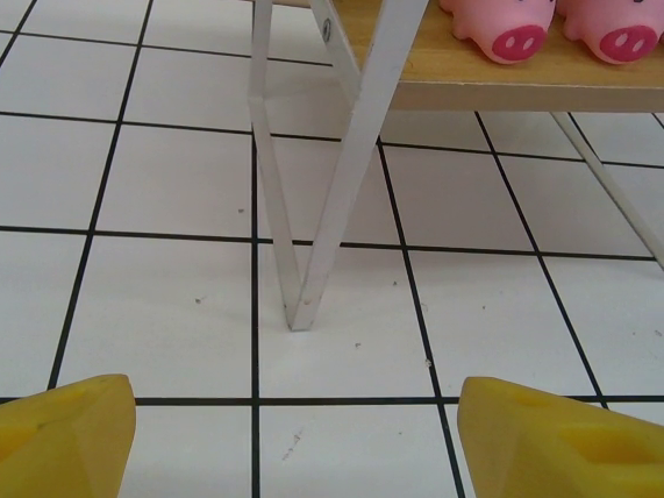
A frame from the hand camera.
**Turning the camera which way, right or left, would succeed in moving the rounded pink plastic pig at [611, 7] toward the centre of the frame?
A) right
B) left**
A)

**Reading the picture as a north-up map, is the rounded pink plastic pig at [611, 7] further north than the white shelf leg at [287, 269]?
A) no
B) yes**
B)

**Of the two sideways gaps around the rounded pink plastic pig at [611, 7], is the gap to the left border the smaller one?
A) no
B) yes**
A)

